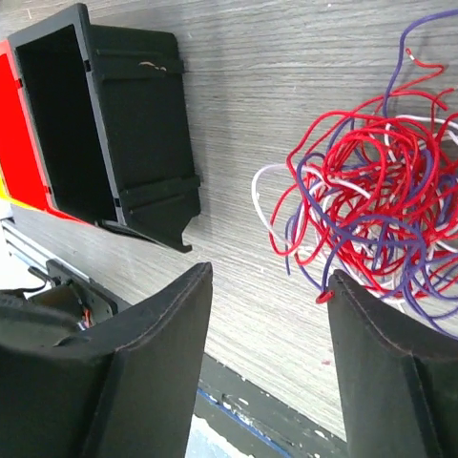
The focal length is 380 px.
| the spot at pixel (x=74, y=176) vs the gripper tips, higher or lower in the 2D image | higher |
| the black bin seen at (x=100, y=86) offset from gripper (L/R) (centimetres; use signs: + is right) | -10.8 |
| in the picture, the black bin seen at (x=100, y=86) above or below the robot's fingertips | above |
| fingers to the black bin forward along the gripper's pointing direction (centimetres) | 13.7 |
